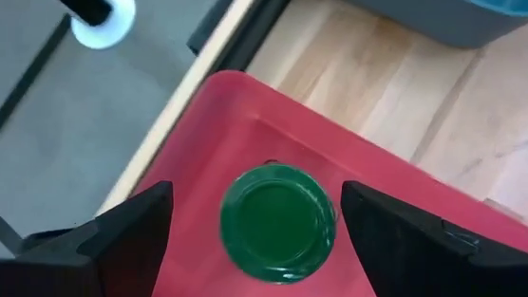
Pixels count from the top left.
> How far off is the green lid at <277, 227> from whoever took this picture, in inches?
Roughly 4.6 in.
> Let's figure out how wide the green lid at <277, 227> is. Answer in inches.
Roughly 1.7 in.
